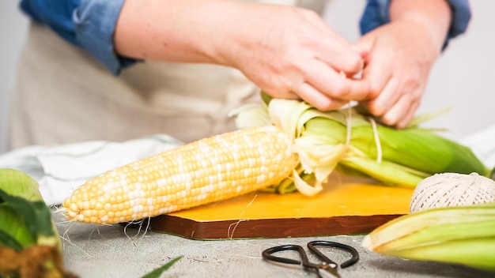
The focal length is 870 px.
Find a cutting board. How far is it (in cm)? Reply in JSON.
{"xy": [292, 212], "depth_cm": 66.7}
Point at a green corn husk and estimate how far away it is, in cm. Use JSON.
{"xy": [358, 147], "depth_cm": 75.2}
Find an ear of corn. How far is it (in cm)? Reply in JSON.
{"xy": [281, 158], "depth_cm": 70.5}
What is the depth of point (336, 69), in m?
0.729
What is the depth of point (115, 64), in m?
0.852
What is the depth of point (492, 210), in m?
0.562
